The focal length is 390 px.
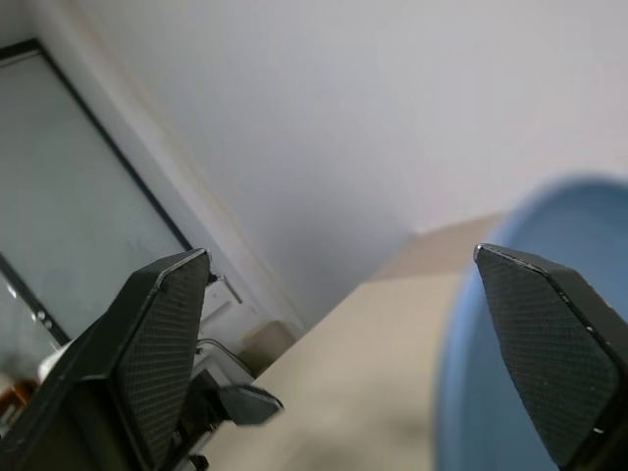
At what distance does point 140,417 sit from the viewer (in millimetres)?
63

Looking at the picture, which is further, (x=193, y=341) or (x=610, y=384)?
(x=193, y=341)

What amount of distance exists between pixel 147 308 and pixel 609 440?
7.9cm

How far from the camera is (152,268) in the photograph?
77 mm

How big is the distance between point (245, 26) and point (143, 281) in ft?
3.050

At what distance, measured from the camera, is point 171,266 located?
3.09 inches

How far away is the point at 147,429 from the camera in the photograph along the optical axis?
0.065 metres

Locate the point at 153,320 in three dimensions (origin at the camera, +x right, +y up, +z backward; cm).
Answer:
(-2.7, -1.5, -6.8)

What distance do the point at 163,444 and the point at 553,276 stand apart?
0.264 ft

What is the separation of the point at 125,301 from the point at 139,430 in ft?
0.070

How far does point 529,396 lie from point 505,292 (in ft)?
0.073

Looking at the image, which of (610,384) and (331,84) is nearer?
(610,384)

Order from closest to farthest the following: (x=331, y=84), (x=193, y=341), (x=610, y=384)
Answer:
(x=610, y=384)
(x=193, y=341)
(x=331, y=84)

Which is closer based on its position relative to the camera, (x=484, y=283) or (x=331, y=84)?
(x=484, y=283)

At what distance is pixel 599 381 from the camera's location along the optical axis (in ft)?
0.201

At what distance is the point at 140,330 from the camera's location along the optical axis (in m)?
0.063

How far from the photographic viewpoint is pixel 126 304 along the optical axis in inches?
2.61

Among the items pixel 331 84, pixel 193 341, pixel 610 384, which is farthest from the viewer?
pixel 331 84

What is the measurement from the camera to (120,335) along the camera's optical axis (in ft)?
0.198

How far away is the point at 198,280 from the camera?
9.3 centimetres

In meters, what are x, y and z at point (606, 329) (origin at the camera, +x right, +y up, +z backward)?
(0.049, -0.015, -0.063)

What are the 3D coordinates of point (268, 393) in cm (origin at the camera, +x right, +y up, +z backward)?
(-2.5, -9.8, -23.9)
